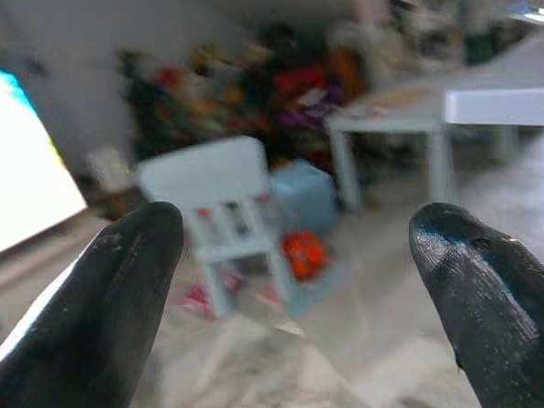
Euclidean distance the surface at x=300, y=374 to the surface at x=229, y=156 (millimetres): 642
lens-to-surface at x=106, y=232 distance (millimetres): 79
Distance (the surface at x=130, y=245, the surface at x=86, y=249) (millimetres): 10
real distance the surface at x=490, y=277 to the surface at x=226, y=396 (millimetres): 1130
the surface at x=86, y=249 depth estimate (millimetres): 76
